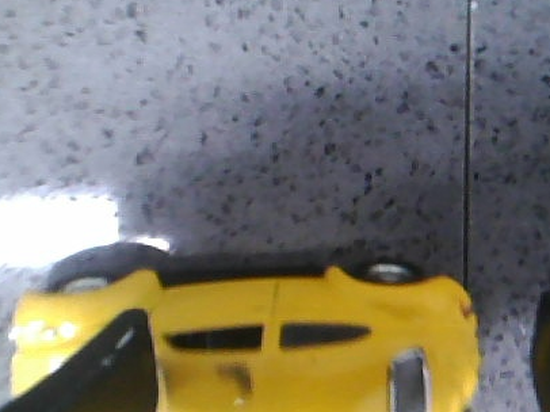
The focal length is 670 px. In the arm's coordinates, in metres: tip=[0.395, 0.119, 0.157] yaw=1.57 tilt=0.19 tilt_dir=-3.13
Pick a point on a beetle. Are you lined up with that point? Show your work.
Beetle: at (304, 396)
Spot straight below the gripper: (355, 322)
Offset right in the image ≈ -0.010 m
Offset up in the image ≈ -0.008 m
Image right, in the arm's axes = (cos(yaw), sin(yaw)) = (cos(1.57), sin(1.57)) = (0.001, 1.000)
Image up, in the arm's axes = (-sin(yaw), cos(yaw)) = (-1.000, 0.001)
Move = offset right × image right + offset up × image up = -0.010 × (0.001, 1.000) + (-0.008) × (-1.000, 0.001) = (0.008, -0.010) m
Target = tip + move = (0.395, 0.119) + (0.008, -0.010) = (0.403, 0.109) m
Length of the move = √(0.008² + (-0.010)²) = 0.013 m
Lined up (within 0.02 m)? 0.013 < 0.02, so yes
